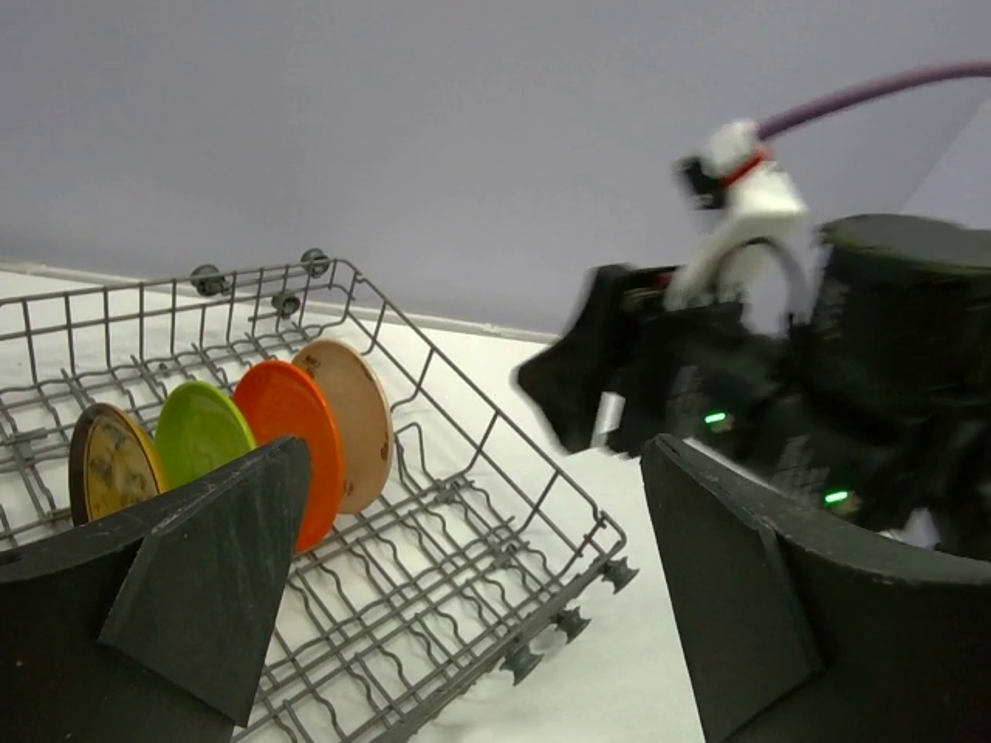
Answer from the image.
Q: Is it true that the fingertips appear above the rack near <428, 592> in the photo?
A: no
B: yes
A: B: yes
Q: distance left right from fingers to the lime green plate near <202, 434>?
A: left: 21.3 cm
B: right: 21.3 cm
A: A: left: 21.3 cm
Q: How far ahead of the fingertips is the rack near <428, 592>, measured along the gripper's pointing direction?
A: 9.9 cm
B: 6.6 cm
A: A: 9.9 cm
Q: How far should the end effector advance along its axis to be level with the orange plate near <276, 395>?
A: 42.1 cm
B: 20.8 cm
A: B: 20.8 cm
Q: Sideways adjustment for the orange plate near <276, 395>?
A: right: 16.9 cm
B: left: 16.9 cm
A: B: left: 16.9 cm
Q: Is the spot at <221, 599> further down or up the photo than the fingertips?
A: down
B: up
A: A: down
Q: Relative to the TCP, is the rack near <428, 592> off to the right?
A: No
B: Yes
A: A: No
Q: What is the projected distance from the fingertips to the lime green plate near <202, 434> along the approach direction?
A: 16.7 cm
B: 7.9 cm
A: A: 16.7 cm
